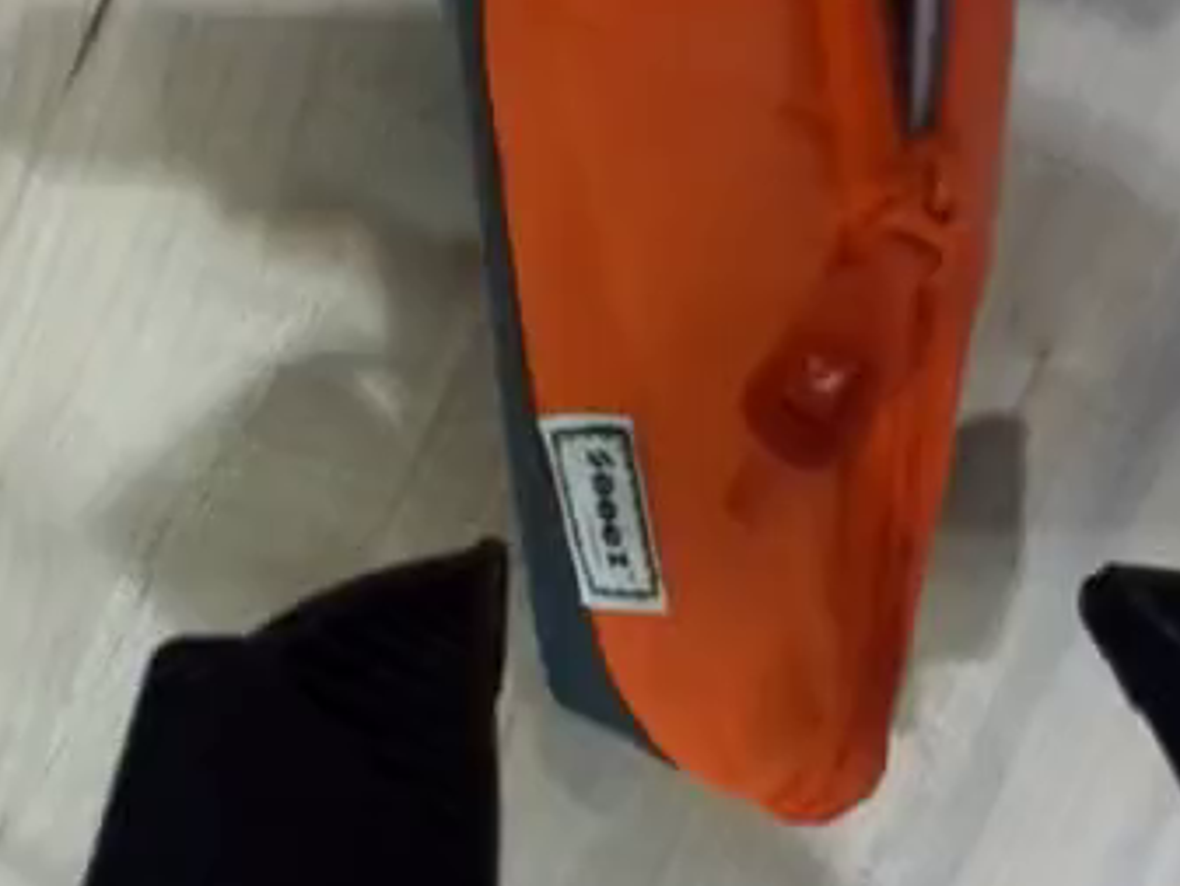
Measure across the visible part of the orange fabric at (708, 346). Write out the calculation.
Real size ~ 7.5 cm
Edges: (526, 346), (964, 346)
Size in the image = 964 - 526 = 438 px
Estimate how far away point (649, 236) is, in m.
0.206
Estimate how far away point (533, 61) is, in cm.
21.4
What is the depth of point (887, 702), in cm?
21.9
